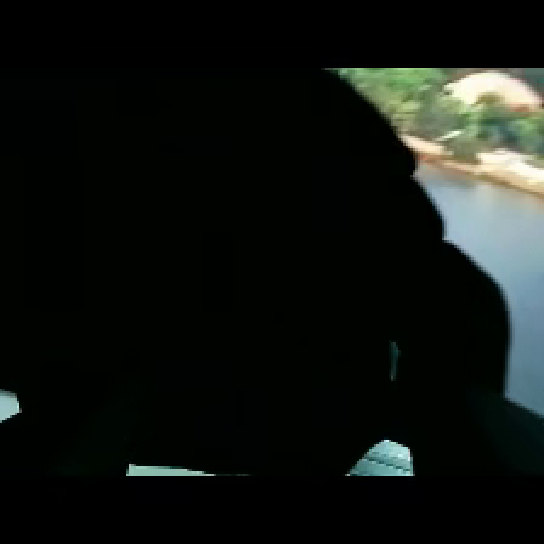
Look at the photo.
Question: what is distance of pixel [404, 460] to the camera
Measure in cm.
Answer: ~11.5 centimeters

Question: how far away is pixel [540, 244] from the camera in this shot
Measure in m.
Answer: ~0.308 meters

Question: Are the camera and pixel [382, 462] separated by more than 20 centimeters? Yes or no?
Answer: No

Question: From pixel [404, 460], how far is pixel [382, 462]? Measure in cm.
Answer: ~0.4 centimeters

